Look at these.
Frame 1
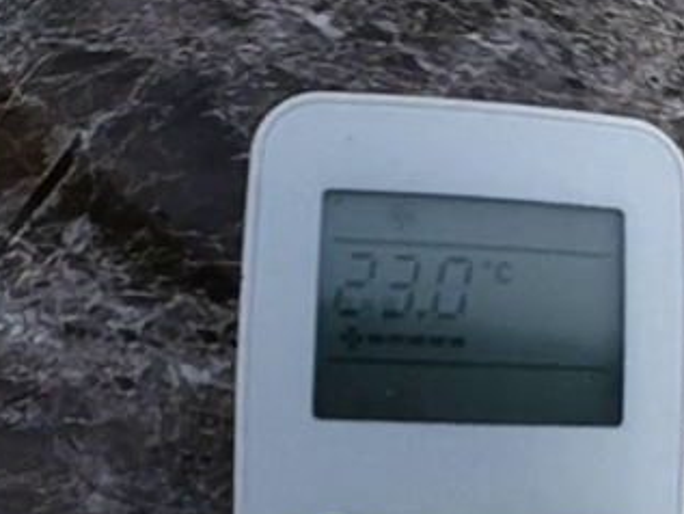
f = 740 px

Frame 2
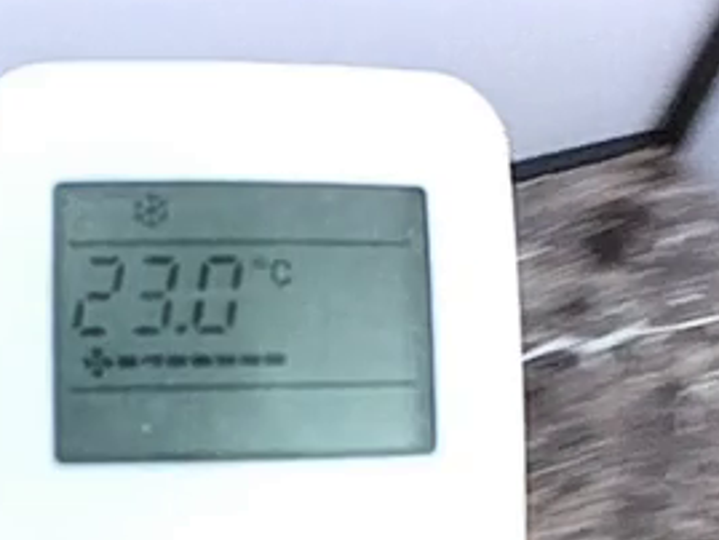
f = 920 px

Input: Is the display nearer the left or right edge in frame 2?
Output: left
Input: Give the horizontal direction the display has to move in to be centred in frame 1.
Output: left
